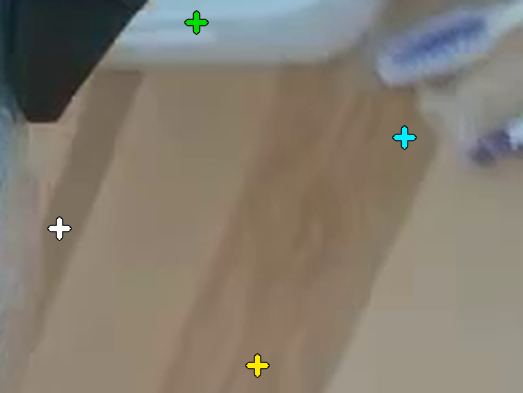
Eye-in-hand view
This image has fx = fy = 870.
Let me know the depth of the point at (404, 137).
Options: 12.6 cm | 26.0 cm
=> 26.0 cm
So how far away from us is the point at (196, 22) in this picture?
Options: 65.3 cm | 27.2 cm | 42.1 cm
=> 27.2 cm
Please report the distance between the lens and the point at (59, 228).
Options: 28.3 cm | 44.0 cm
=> 28.3 cm
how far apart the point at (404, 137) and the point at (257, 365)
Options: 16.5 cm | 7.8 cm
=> 7.8 cm
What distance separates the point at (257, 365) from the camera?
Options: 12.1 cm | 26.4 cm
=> 26.4 cm
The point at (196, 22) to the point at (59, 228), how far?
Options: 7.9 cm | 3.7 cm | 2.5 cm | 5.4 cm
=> 7.9 cm
